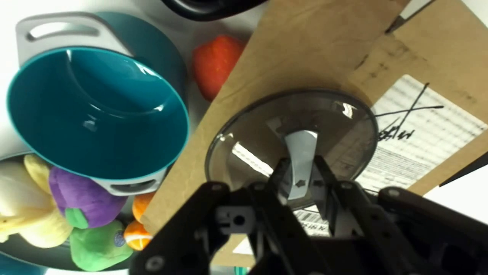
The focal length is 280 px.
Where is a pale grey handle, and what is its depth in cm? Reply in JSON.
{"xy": [32, 46], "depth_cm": 15.6}
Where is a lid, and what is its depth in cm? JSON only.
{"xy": [302, 123], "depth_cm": 16.1}
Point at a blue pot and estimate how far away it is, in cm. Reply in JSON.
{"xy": [99, 114], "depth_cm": 26.3}
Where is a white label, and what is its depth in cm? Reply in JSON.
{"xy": [427, 128], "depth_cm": 18.5}
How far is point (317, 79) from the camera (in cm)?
15.6
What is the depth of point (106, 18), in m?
0.200
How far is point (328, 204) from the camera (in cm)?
12.9
